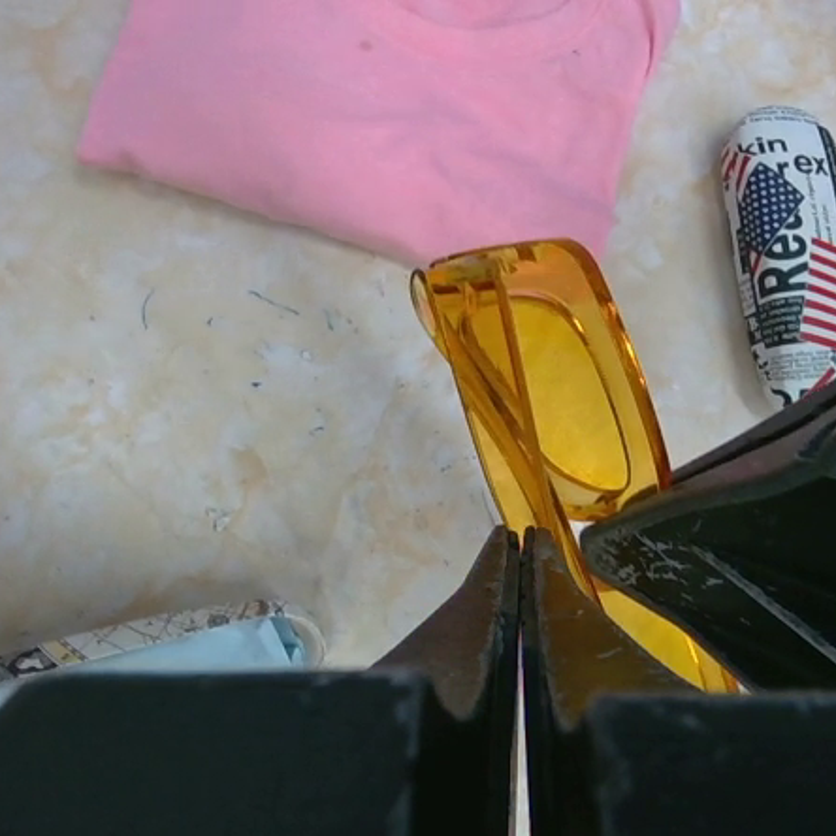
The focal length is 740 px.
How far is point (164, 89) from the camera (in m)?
0.31
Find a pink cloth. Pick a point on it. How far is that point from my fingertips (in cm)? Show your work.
Where the fingertips would meet: at (524, 548), depth ~ 14.9 cm
Pink cloth: at (420, 130), depth ~ 33.1 cm
Ahead = object depth - fingertip depth = 33.1 - 14.9 = 18.2 cm
Right of the fingertips ~ -4.6 cm
Down from the fingertips ~ -16.5 cm
Straight-line distance = sqrt(ahead**2 + right**2 + down**2) = sqrt(18.2**2 + (-4.6)**2 + (-16.5)**2) = 25.0 cm
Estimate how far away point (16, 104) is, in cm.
32.7
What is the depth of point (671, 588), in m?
0.15
